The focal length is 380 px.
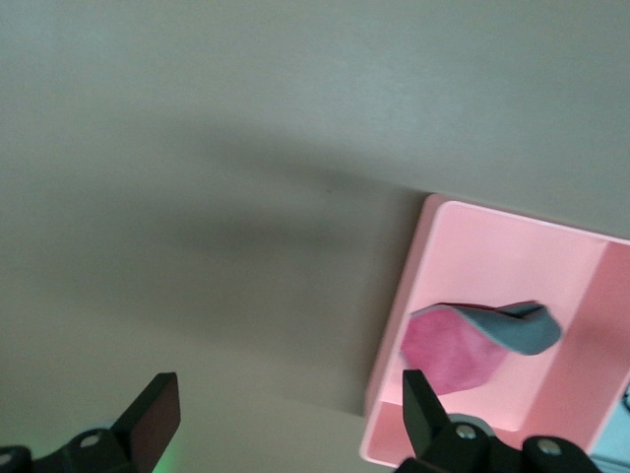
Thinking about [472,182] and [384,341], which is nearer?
[472,182]

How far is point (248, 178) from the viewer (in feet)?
1.53

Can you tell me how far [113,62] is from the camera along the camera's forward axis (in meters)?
0.44

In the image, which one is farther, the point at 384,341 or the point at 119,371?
the point at 119,371

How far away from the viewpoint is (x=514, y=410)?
1.722 ft

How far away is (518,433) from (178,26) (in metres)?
0.68

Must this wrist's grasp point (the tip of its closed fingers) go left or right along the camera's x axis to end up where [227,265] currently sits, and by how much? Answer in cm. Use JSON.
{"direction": "left", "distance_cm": 10.7}

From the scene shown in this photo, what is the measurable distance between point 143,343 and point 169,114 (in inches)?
12.63

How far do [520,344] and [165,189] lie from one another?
1.545 ft

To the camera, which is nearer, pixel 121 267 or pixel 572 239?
pixel 572 239

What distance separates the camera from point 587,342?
0.46 meters

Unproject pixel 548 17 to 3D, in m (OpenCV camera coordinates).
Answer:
(0.240, -0.229, 0.391)

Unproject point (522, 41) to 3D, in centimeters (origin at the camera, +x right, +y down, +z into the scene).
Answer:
(21.7, -20.7, 39.9)

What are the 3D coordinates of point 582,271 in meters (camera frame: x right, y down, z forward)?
(0.326, 0.041, 0.464)

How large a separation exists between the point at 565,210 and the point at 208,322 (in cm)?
47.5

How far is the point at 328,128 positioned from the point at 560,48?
0.26 meters

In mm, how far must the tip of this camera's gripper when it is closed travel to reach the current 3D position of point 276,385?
414

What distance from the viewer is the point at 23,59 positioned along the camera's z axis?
448mm

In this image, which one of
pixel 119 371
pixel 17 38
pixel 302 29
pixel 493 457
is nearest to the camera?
pixel 493 457

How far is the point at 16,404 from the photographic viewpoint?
596 mm

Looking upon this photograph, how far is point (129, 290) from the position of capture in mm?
522

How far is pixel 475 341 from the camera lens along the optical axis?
461 millimetres

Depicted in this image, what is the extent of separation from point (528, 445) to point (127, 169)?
498 millimetres

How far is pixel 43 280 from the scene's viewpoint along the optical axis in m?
0.53

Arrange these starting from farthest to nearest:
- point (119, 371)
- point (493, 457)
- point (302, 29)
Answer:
point (119, 371)
point (302, 29)
point (493, 457)

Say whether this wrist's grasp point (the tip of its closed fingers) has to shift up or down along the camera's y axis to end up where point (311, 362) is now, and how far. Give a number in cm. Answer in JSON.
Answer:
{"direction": "down", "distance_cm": 11.3}

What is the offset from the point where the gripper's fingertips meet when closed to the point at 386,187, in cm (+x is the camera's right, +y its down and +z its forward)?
(9.3, -12.0, 29.0)
